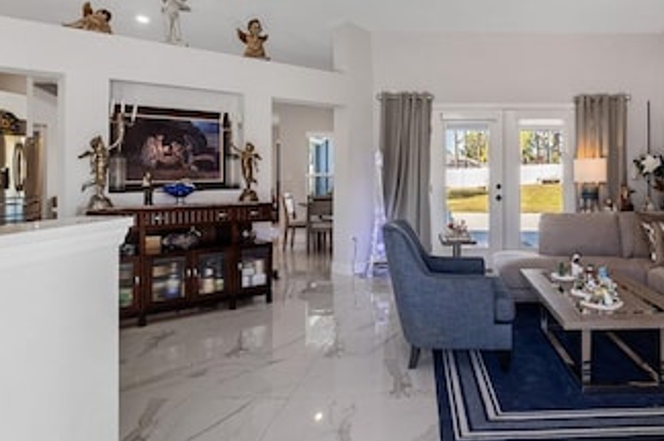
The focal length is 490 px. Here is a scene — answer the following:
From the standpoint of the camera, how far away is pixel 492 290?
300 centimetres

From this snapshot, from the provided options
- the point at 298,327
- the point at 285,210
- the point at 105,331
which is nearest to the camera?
the point at 105,331

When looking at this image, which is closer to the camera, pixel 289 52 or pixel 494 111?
pixel 494 111

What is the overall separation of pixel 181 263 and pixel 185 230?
30cm

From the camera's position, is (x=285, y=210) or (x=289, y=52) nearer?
(x=289, y=52)

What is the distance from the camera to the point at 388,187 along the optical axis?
6064 millimetres

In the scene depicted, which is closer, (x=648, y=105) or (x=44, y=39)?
(x=44, y=39)

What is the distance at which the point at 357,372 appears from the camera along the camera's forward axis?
3.34 meters

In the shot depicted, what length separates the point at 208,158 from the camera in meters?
5.32

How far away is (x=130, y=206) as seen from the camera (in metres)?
4.94

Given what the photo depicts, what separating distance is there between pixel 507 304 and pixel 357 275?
320 cm

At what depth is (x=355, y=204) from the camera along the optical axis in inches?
242

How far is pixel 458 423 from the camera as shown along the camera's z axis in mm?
2563

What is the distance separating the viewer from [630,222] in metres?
4.63

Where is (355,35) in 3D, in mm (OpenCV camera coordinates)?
(337, -2268, 5898)

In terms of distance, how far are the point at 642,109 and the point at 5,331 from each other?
6.15 metres

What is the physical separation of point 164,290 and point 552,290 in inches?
131

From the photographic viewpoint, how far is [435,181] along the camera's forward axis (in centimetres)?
612

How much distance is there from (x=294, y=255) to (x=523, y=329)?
14.8 feet

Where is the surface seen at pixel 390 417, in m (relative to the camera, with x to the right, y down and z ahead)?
(0.35, 1.02, 2.71)

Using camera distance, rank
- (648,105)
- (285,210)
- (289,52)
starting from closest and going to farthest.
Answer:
(648,105) < (289,52) < (285,210)

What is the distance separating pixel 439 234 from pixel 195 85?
10.5 feet

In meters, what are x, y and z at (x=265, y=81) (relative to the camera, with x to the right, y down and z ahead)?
(-0.62, -1.50, 5.38)
